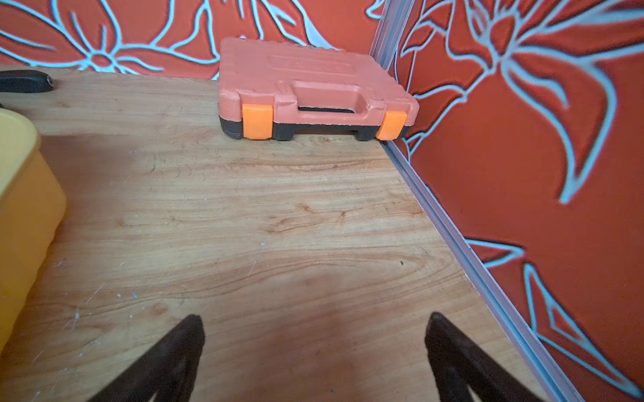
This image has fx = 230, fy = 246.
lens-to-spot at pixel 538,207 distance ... 23.9 centimetres
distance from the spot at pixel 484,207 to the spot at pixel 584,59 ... 15.1 centimetres
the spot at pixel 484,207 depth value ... 29.0 centimetres
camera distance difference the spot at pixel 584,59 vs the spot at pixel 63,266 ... 4.1 centimetres
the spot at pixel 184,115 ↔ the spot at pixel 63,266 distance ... 20.7 centimetres
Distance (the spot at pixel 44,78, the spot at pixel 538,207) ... 57.7 centimetres
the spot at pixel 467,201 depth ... 31.0 centimetres
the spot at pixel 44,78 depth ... 26.6 centimetres
